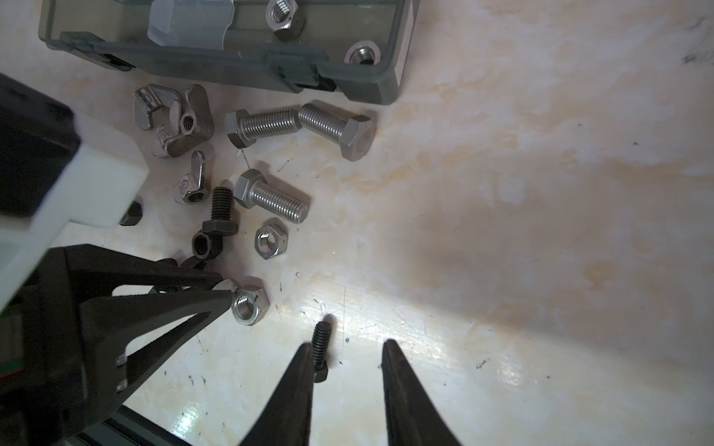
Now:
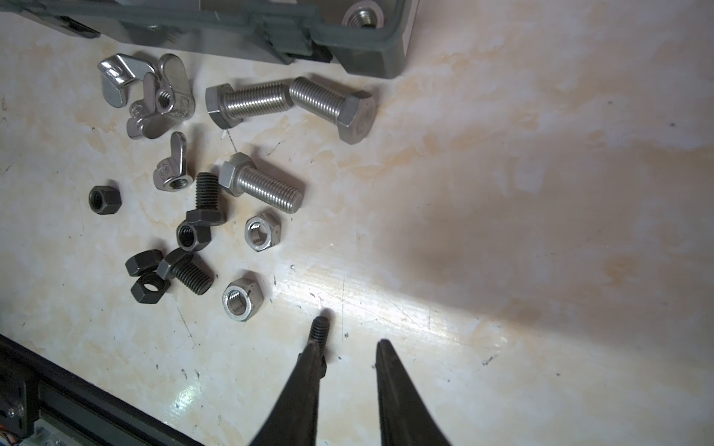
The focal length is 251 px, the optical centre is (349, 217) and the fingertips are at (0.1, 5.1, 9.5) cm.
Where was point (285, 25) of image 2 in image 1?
[296, 62]
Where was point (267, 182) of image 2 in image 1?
[276, 195]
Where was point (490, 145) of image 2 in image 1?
[476, 162]
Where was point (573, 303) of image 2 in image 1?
[558, 307]
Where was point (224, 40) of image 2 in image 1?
[243, 73]
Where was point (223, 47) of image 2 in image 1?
[242, 79]
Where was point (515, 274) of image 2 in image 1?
[503, 279]
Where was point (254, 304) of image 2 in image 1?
[260, 309]
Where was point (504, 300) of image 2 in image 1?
[494, 304]
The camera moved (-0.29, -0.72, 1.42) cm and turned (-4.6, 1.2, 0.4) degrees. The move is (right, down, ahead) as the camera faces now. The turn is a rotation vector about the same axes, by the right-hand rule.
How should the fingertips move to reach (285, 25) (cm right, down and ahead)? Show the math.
Match in image 1: (296, 62)
Lens distortion: small
With the camera's turn undone = (296, 62) rotated by (4.6, -1.2, -0.4) degrees = (286, 32)
Parallax in y = 32 - 25 = 7 px, too small to triangulate
Depth by eye: about 11.3 cm
Right of the camera: about -2.9 cm
Down from the camera: about -8.1 cm
Offset = (right, down, depth) - fingertips = (-2.9, -8.1, 11.3) - (0.1, 5.1, 9.5) = (-3.0, -13.2, 1.8) cm
Is that point where the fingertips would close? no
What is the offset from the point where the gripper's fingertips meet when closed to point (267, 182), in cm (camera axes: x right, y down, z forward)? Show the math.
Match in image 1: (276, 195)
Lens distortion: small
With the camera's turn undone = (276, 195) rotated by (4.6, -1.2, -0.4) degrees = (269, 175)
Parallax in y = 175 - 182 = -7 px, too small to triangulate
Depth by eye: about 15.8 cm
Right of the camera: about -5.2 cm
Down from the camera: about -2.0 cm
Offset = (right, down, depth) - fingertips = (-5.2, -2.0, 15.8) - (0.1, 5.1, 9.5) = (-5.3, -7.1, 6.3) cm
Is that point where the fingertips would close? no
